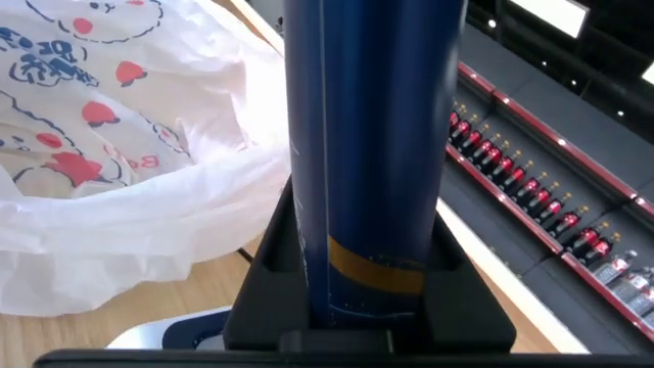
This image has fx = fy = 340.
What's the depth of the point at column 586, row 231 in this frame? approx. 1.66 meters
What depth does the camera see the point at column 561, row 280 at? approx. 1.77 meters
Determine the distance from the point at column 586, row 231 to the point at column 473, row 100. approx. 1.01 meters
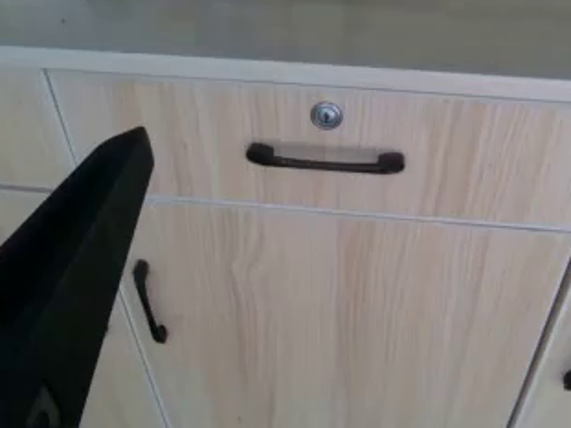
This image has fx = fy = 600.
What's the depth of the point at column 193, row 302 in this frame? approx. 0.54 meters
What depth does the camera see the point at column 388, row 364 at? approx. 0.58 meters
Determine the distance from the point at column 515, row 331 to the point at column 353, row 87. approx. 0.29 meters
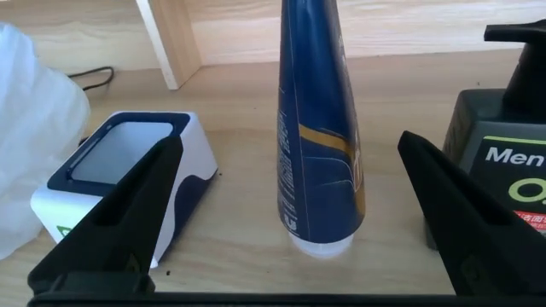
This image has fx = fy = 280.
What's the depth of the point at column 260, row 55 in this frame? approx. 0.53 meters
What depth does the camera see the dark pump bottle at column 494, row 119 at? approx. 0.13 meters
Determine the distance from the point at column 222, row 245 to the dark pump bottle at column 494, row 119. approx. 0.19 meters
